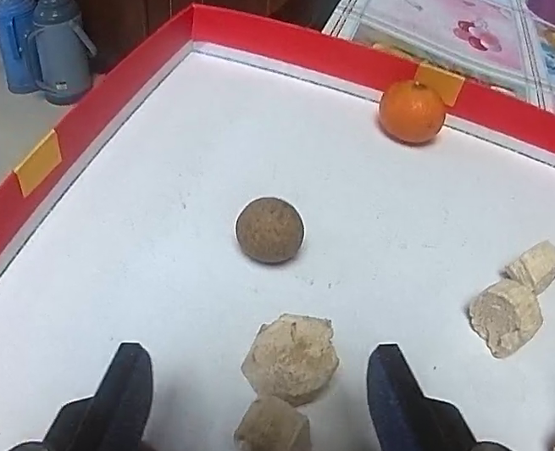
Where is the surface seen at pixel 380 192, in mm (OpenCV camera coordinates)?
(44, -14, 221)

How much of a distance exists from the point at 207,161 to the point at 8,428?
133mm

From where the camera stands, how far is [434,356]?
17.0cm

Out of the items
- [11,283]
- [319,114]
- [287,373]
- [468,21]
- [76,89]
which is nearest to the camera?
[287,373]

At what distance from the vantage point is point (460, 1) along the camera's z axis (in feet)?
1.364

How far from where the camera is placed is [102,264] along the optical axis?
17.7 cm

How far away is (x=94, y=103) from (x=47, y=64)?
1445 mm

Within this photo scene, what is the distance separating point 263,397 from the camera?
0.484 feet

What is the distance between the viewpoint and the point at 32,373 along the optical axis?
0.146 metres

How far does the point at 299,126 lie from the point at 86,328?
13.6cm

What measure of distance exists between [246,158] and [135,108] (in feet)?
0.198

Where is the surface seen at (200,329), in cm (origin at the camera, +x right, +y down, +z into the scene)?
(-2.5, 3.4, 16.5)

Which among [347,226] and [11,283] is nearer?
[11,283]

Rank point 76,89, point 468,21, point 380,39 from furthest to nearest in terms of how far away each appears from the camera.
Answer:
point 76,89, point 468,21, point 380,39

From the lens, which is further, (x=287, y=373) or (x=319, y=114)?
(x=319, y=114)

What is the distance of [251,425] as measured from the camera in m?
0.126

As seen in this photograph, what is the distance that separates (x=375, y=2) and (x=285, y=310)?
0.941 ft

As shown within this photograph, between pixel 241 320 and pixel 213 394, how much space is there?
2.8 centimetres

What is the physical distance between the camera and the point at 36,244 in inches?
7.05

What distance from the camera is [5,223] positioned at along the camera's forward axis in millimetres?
164

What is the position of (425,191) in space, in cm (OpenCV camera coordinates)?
(6.6, -1.5, 22.6)

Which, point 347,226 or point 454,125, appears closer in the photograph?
point 347,226

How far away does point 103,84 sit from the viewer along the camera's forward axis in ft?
0.668
